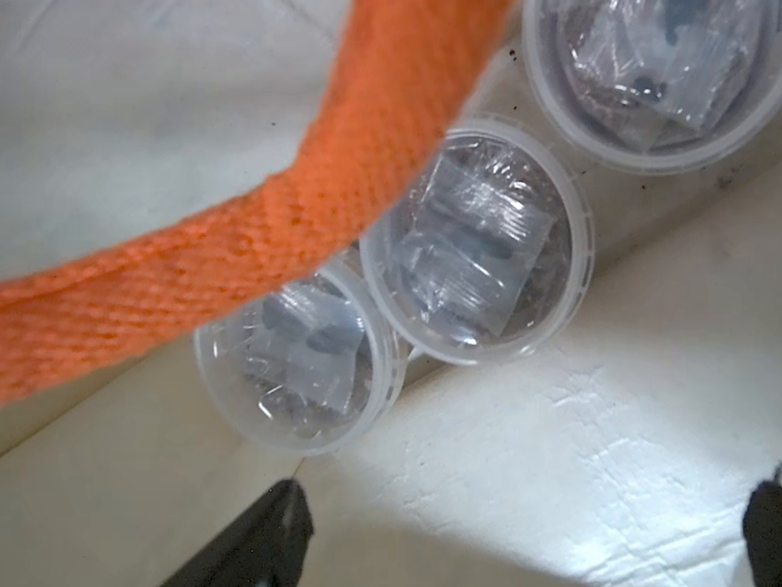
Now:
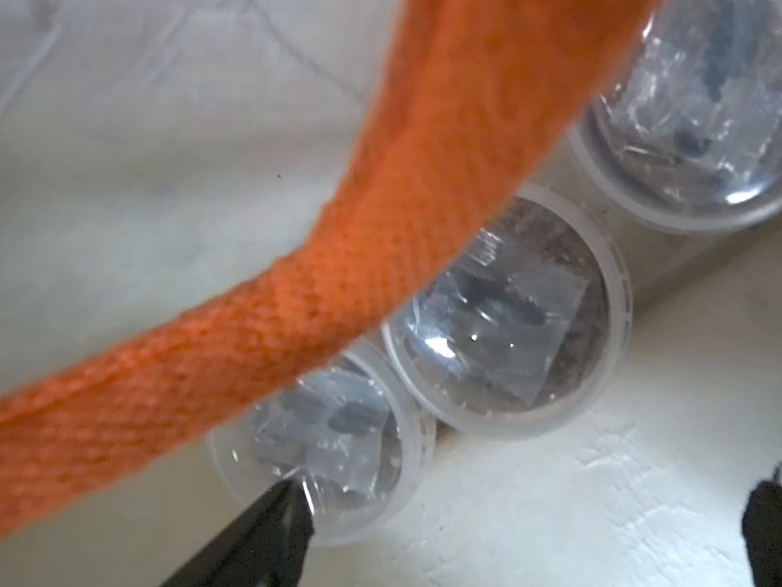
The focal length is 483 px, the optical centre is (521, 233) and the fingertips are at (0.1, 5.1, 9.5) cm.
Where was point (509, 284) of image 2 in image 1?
[481, 221]
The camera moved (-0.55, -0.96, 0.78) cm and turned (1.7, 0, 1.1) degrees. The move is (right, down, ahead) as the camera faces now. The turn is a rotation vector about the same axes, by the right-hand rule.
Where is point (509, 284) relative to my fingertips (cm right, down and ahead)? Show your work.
Same point in image 1: (481, 221)
Lens distortion: small, but non-square pixels can throw off triangulation
Estimated depth ≈ 14.1 cm
Right of the camera = (x − centre x) × depth ÷ focal length = (509 − 521) × 14.1 ÷ 483 = -0.4 cm
Down from the camera = (y − centre y) × depth ÷ focal length = (284 − 233) × 14.1 ÷ 483 = 1.5 cm
Offset = (right, down, depth) − fingertips = (-0.4, 1.5, 14.1) − (0.1, 5.1, 9.5) = (-0.5, -3.6, 4.6) cm
Between the fingers? no
